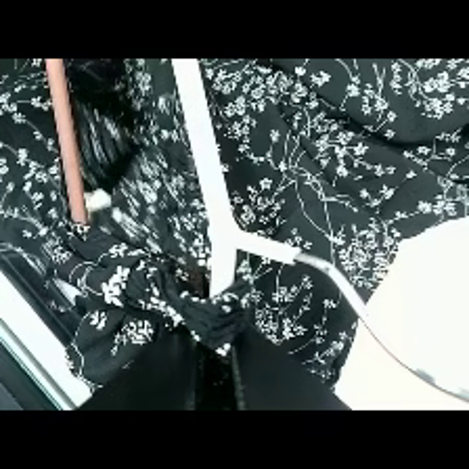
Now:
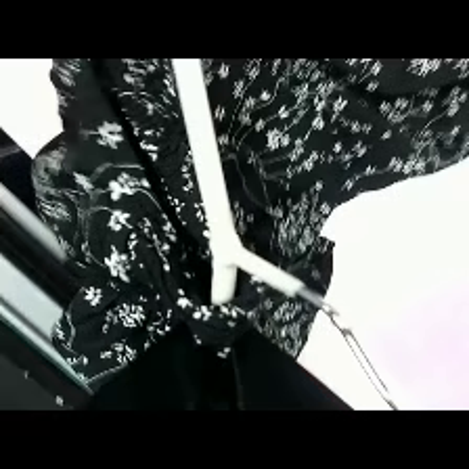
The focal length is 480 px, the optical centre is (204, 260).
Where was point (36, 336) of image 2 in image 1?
[45, 379]
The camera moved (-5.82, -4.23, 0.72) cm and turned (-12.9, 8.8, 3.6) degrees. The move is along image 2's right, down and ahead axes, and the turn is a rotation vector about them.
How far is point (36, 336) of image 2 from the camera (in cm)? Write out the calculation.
Same point in image 1: (45, 379)
Lens distortion: small
Corrected for the turn = (45, 379) rotated by (12.9, -8.8, -3.6) degrees = (-30, 285)
Disparity in x = -30 - 36 = -66 px
Pixels from centre = -30 - 204 = -234 px
Depth = (focal length * move right - pixels from centre * move ahead) / disparity = (480 * (-5.82) - (-234) * 0.72) / (-66) = (-2793.6 - (-168.48)) / (-66) = -2625.12 / (-66) = 39.8 cm
